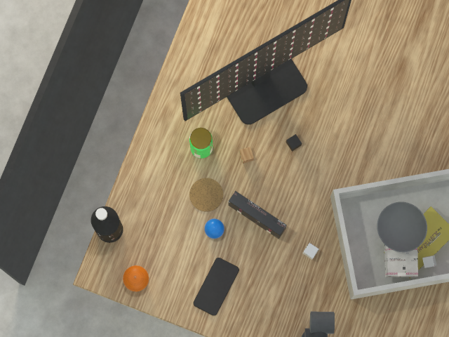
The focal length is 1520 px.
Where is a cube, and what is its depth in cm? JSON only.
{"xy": [429, 261], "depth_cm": 425.1}
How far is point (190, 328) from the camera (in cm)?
428.2
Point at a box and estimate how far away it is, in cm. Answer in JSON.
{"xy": [257, 215], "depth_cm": 425.8}
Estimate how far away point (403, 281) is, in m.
4.185
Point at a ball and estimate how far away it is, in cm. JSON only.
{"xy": [214, 228], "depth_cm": 427.6}
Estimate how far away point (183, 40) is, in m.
4.434
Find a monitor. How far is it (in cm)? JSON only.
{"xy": [265, 70], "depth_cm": 423.2}
